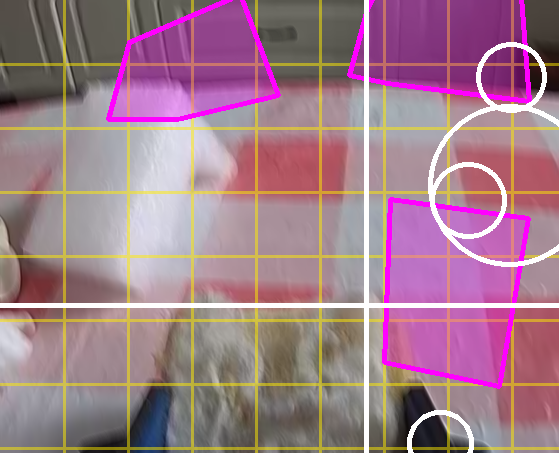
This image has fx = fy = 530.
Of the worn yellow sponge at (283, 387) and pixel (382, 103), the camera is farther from pixel (382, 103).
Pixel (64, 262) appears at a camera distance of eight inches.
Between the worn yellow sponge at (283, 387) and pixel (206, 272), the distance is four inches.
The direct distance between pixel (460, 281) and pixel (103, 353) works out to five inches.
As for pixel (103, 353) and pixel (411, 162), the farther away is pixel (411, 162).
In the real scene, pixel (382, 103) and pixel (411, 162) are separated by three inches, point to point.
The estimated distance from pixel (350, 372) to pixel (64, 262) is five inches.
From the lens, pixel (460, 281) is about eight inches away.
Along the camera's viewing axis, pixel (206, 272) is eight inches out.
